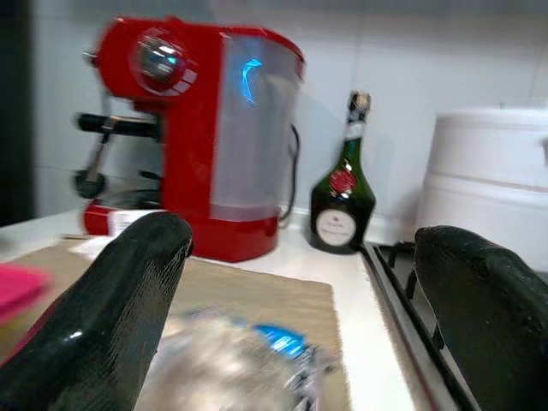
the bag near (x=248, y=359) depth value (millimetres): 181
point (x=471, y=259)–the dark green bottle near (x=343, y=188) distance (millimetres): 447
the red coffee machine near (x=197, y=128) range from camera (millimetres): 419
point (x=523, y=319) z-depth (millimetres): 61
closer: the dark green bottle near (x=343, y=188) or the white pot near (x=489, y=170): white pot
